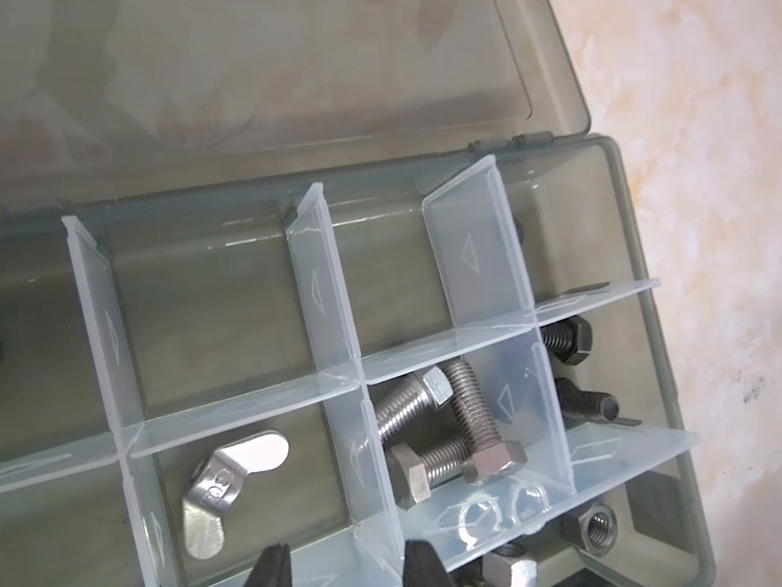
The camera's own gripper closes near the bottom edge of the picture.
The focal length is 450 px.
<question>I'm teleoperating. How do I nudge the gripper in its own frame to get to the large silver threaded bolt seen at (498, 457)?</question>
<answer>right by 0.065 meters, down by 0.039 meters and forward by 0.076 meters</answer>
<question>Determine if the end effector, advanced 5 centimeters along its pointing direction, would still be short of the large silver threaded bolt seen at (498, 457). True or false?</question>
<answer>true</answer>
